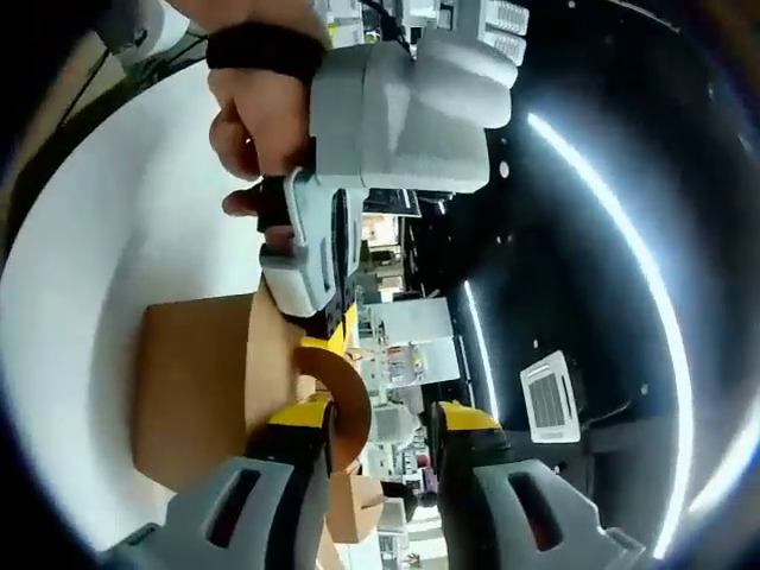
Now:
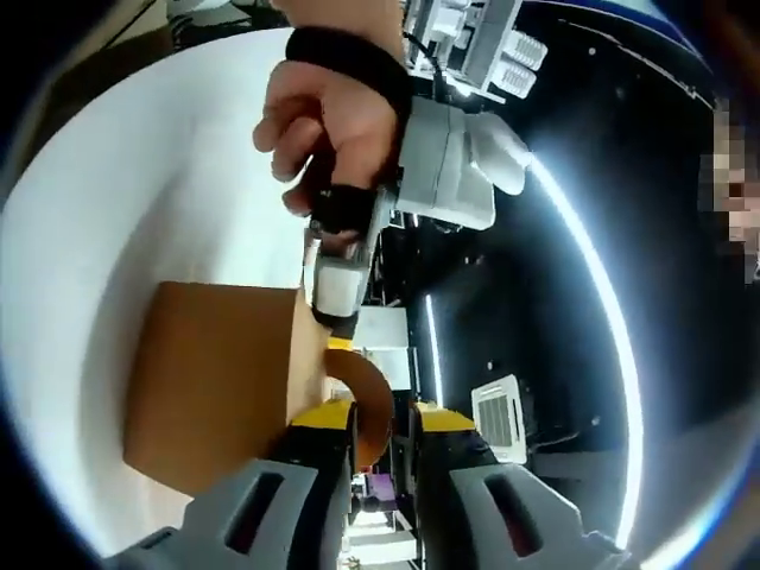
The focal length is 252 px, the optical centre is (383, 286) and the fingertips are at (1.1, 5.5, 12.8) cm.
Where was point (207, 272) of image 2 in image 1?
[196, 291]
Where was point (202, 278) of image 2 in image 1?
[187, 296]
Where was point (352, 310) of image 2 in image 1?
[311, 309]
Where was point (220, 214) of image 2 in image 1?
[198, 234]
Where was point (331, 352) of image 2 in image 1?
[302, 351]
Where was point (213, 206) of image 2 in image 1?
[190, 228]
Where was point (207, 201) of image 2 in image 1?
[183, 225]
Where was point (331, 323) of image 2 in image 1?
[302, 323]
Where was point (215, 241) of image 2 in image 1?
[201, 260]
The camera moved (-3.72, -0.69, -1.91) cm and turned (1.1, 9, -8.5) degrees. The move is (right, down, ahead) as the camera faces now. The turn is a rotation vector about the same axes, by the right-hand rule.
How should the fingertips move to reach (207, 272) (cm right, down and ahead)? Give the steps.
Same point in image 1: (196, 291)
Lens distortion: too large to triangulate
Depth by eye ≈ 14.8 cm
Right of the camera ≈ -12.7 cm
Down from the camera ≈ -1.0 cm
From the fingertips = (right, down, depth) - fingertips = (-12.7, -1.0, 14.8) - (1.1, 5.5, 12.8) = (-13.8, -6.5, 2.0) cm
Between the fingers? no
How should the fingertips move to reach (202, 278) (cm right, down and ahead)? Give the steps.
Same point in image 1: (187, 296)
Lens distortion: too large to triangulate
Depth by eye ≈ 14.2 cm
Right of the camera ≈ -12.7 cm
Down from the camera ≈ -0.6 cm
From the fingertips = (right, down, depth) - fingertips = (-12.7, -0.6, 14.2) - (1.1, 5.5, 12.8) = (-13.8, -6.1, 1.4) cm
Between the fingers? no
